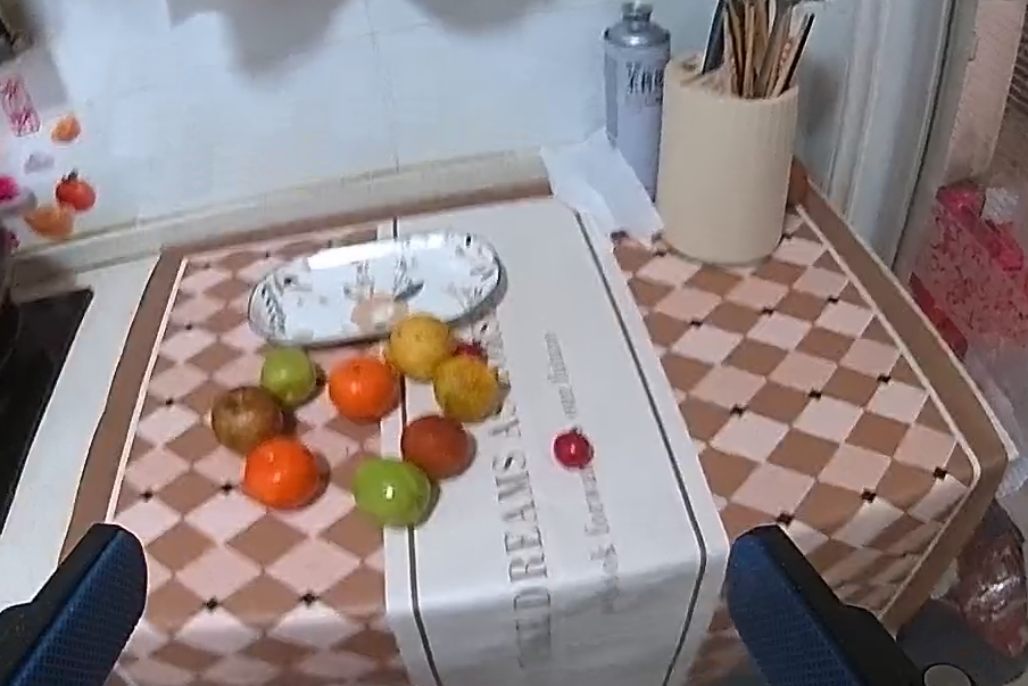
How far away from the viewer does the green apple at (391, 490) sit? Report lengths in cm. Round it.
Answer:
Approximately 54 cm.
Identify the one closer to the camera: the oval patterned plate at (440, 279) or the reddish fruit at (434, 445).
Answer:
The reddish fruit.
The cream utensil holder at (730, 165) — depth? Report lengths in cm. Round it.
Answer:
The cream utensil holder at (730, 165) sits about 66 cm away.
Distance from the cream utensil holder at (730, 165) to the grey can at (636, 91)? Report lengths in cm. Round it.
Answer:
I get 16 cm.
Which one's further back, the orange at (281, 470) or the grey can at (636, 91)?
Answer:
The grey can is further away.
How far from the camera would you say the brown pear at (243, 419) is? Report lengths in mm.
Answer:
I'd estimate 612 mm.
